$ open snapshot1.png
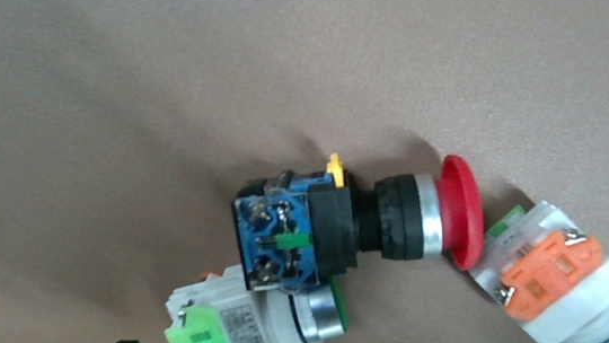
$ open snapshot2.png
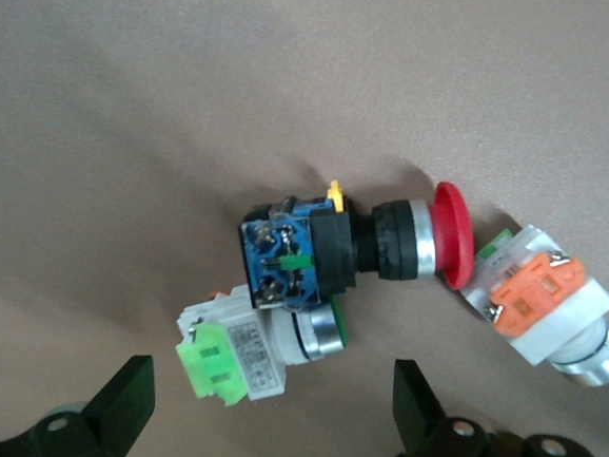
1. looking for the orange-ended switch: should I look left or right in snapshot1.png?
right
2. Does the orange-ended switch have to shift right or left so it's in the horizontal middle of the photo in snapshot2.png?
left
